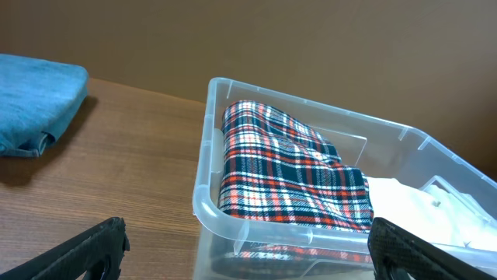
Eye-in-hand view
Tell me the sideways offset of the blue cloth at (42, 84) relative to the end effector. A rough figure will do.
317 millimetres left
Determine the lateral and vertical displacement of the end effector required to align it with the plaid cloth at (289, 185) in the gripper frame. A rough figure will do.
39 millimetres right, then 75 millimetres down
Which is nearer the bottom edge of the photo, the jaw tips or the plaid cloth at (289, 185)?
The jaw tips
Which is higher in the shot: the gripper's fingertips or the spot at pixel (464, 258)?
The gripper's fingertips
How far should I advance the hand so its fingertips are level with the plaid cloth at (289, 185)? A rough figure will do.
Approximately 131 millimetres
